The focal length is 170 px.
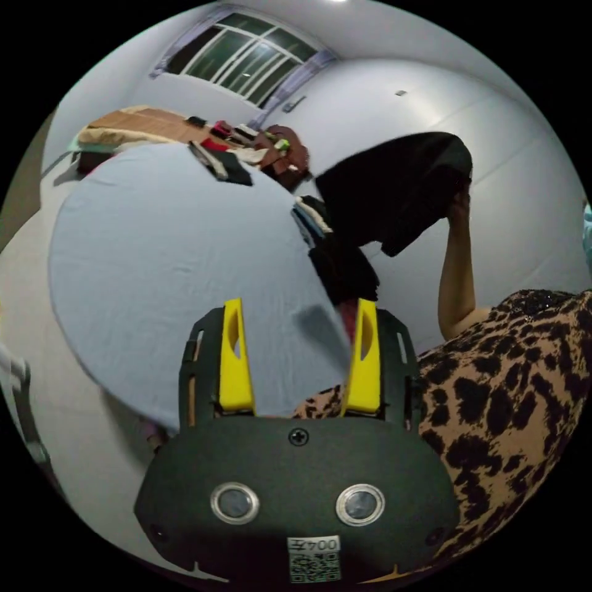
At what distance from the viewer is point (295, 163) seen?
62.62 inches

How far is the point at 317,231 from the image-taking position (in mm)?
947

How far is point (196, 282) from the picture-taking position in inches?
15.55

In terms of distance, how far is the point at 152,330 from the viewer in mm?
270

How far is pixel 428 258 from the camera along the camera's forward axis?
0.87 m

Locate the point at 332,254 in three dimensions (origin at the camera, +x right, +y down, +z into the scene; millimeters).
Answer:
(170, -248, 868)

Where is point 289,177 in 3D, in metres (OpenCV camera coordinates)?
(-0.111, -1.351, 1.598)

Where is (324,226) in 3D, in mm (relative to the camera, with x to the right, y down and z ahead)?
(141, -431, 923)

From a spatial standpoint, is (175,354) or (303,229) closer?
(175,354)

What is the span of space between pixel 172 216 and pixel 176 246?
13.5cm

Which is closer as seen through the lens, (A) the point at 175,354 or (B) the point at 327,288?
(A) the point at 175,354

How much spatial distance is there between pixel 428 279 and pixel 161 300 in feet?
4.01

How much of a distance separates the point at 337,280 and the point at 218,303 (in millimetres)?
590

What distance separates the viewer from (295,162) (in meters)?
1.60

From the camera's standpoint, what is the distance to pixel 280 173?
1.55m

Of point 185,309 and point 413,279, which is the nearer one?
point 185,309

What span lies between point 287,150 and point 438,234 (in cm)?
204.8

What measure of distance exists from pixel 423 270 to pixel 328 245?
2.010 feet

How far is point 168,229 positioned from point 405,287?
3.945 feet

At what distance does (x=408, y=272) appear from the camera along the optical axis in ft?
3.15

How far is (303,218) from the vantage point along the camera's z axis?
100.7 cm
